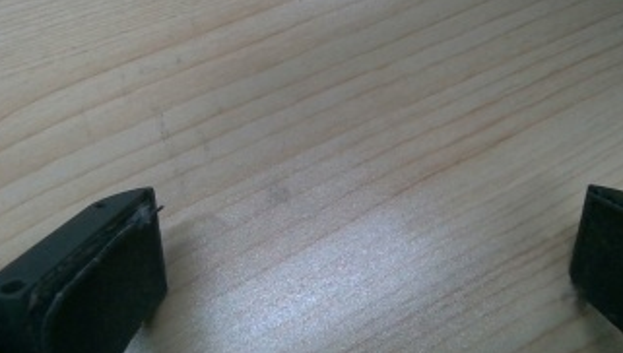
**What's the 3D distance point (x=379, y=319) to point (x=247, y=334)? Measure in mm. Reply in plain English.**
A straight line from point (x=379, y=319) to point (x=247, y=334) would be 40 millimetres long.

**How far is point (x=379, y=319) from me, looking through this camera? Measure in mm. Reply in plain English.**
The range from the camera to point (x=379, y=319) is 128 millimetres.

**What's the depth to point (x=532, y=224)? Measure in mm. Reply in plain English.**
Relative to the camera, point (x=532, y=224) sits at a depth of 139 millimetres.

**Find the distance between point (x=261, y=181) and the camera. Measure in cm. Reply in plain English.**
Seen from the camera, point (x=261, y=181) lies at a depth of 14.7 centimetres.

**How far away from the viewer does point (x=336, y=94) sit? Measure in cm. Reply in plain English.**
Point (x=336, y=94) is at a depth of 16.2 centimetres.

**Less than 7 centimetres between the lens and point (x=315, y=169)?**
no

